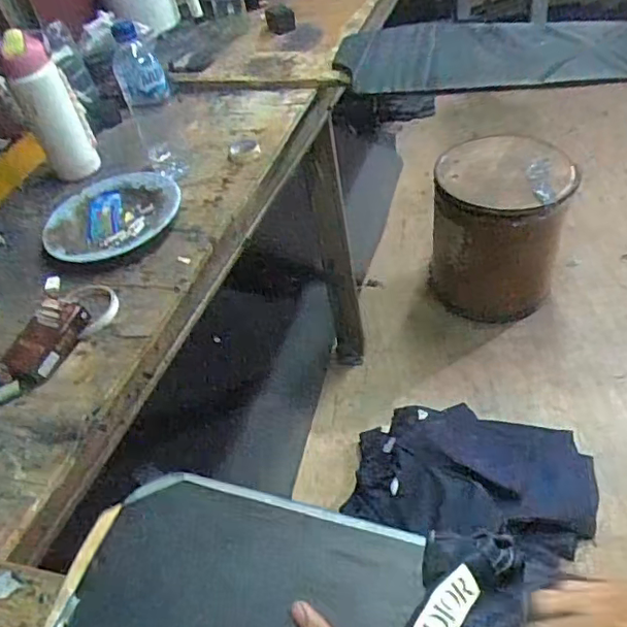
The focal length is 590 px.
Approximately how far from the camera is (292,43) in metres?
1.264

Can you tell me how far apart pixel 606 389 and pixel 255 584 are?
130.8 cm

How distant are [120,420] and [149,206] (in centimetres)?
32.3

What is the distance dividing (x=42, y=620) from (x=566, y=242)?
169.4 centimetres

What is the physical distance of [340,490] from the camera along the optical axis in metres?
1.451

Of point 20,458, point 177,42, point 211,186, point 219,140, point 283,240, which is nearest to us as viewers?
point 20,458

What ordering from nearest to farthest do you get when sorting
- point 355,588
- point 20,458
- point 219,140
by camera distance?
1. point 355,588
2. point 20,458
3. point 219,140

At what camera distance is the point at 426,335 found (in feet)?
5.661

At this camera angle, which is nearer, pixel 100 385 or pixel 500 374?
pixel 100 385

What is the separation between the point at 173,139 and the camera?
96.4 centimetres

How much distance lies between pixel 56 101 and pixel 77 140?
2.71 inches

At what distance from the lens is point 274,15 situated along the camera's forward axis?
1.293 metres

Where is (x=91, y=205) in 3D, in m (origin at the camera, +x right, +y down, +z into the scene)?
(-0.326, -0.158, 0.871)

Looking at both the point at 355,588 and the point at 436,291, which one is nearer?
the point at 355,588

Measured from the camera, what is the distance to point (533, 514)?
4.124 ft

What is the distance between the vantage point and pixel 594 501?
4.231 feet

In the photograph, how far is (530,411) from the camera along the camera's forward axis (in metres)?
1.476

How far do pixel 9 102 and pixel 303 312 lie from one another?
0.925 meters

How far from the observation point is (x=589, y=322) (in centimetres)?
161.2

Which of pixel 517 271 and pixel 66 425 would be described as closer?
pixel 66 425

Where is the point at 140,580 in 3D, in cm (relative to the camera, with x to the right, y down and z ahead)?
(-12.7, 19.6, 43.6)

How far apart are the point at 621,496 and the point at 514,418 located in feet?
0.936

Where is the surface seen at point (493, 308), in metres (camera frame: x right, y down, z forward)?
(0.534, -0.014, 1.760)
